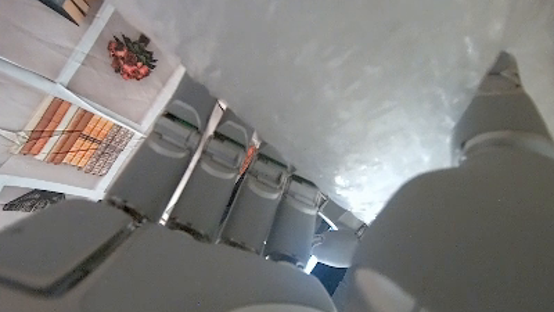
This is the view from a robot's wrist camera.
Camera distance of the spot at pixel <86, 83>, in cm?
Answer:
51.8 cm
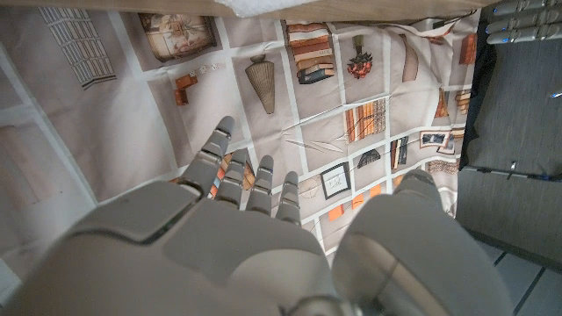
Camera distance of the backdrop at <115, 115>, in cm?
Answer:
40.7 cm
